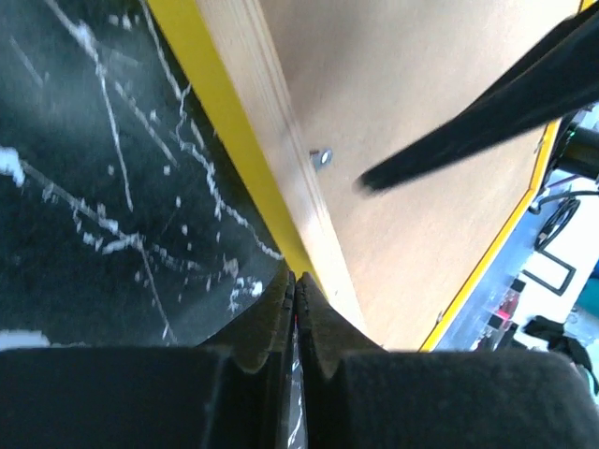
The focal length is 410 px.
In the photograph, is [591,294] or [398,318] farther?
[591,294]

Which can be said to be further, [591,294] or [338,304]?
[591,294]

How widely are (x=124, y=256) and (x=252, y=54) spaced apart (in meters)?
0.066

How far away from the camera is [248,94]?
0.091 m

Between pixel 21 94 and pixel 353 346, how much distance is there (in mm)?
82

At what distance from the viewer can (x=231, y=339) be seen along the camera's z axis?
3.29 inches

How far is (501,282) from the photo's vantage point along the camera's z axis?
0.772m

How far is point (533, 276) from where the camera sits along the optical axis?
7.326ft

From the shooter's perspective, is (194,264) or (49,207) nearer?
(49,207)

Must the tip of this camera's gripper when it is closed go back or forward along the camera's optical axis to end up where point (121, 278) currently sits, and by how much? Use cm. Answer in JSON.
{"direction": "back", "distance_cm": 3.4}

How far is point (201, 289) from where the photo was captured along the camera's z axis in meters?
0.143

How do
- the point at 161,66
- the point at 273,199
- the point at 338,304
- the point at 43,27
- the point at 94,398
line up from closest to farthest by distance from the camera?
the point at 94,398
the point at 43,27
the point at 161,66
the point at 273,199
the point at 338,304

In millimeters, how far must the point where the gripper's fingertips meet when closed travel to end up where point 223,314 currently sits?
34

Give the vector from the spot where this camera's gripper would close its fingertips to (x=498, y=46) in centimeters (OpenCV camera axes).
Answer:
(11.6, -12.1, 8.1)

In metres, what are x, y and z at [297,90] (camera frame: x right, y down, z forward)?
(-0.001, -0.040, 0.122)

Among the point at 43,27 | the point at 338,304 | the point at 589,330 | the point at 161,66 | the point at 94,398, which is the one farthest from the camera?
the point at 589,330

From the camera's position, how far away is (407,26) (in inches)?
5.97

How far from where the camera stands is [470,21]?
0.192m

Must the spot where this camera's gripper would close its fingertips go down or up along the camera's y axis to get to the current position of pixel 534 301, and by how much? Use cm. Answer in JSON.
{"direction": "down", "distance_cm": 41.0}

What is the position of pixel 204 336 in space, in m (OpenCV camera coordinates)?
(-0.037, 0.043, 0.156)

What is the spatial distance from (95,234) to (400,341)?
30.7 cm

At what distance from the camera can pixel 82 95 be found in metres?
0.088

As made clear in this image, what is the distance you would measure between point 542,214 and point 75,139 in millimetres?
865

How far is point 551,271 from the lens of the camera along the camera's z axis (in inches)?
87.78

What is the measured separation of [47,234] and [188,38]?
0.056m

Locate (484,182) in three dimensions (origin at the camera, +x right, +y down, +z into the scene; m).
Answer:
(0.159, -0.036, 0.346)

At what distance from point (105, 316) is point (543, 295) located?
8.409ft
